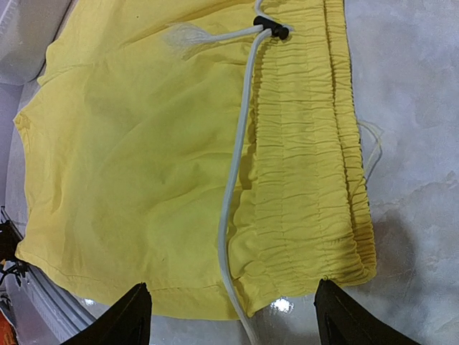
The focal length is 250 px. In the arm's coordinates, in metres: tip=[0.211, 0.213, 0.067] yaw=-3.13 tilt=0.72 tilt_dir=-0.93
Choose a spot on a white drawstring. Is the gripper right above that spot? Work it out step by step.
White drawstring: at (198, 36)
Spot straight below the gripper: (264, 275)
Offset right in the picture ≈ -0.047 m
Offset up in the picture ≈ 0.169 m
Picture right, in the arm's axes = (cos(yaw), sin(yaw)) = (cos(-3.13), sin(-3.13)) = (-1.000, -0.012)
Picture up, in the arm's axes = (-sin(yaw), cos(yaw)) = (0.012, -1.000)
Move = offset right * picture right + offset up * picture up = -0.047 * (-1.000, -0.012) + 0.169 * (0.012, -1.000) = (0.049, -0.168) m
Target = tip + move = (0.211, 0.213) + (0.049, -0.168) = (0.260, 0.045) m
Distance to move = sqrt(0.049^2 + (-0.168)^2) = 0.175 m
Lined up (within 0.02 m)? 0.175 >= 0.02, so no
